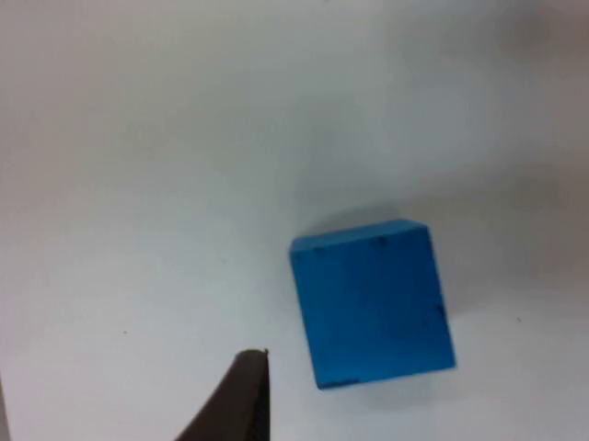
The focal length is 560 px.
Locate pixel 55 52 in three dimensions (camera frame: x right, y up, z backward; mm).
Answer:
(-96, 74, -228)

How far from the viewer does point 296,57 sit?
0.228m

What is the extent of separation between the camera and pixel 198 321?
0.771ft

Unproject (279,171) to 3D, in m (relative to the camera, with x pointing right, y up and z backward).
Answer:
(-0.006, 0.027, -0.231)

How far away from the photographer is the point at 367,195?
0.759 ft

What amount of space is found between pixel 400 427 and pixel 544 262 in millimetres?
91

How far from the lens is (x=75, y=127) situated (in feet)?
0.753

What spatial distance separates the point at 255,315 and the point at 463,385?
92 mm

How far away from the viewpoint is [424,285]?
182 millimetres

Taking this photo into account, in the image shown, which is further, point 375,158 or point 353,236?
point 375,158

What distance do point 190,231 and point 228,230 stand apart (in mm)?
16

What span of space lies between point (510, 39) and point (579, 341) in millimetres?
127

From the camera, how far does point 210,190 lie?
231mm

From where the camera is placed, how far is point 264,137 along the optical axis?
0.754 feet

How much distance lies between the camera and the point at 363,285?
0.598 ft

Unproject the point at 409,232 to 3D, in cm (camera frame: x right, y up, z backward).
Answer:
(3.7, 0.1, -18.2)

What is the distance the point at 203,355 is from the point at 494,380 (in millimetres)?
122

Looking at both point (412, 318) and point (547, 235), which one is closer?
point (412, 318)

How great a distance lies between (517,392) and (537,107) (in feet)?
0.387

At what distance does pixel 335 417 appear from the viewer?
0.237 m
